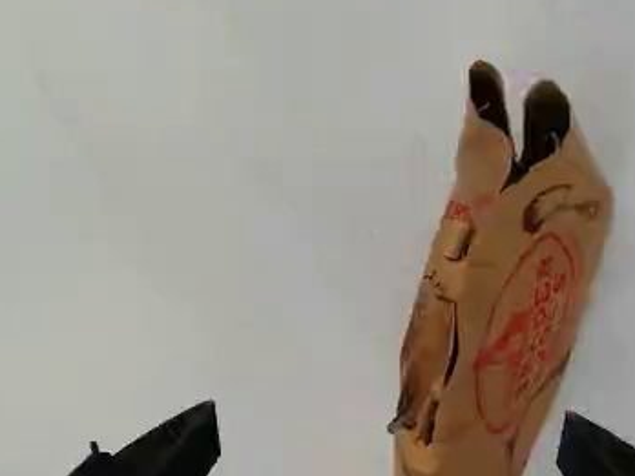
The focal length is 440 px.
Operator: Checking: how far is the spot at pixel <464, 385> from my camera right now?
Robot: 10.6 inches
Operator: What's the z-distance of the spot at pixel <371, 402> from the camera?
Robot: 24.2 inches
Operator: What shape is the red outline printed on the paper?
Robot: It is an oval.
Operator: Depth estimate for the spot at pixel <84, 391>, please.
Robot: 33.0 inches
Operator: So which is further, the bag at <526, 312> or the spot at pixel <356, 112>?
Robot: the spot at pixel <356, 112>
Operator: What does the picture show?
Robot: A crumpled brown paper wrapper with red printing and dark objects poking out of one end lies on a plain pale surface.
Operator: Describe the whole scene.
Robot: A torn, creased brown paper wrapper with a red printed oval lies on the right side of a plain whitish surface, with two dark, rounded tips sticking out of its top. Black gripper parts show at the lower left and lower right edges. The rest of the surface is empty.
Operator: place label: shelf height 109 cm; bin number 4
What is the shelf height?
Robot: 109 cm
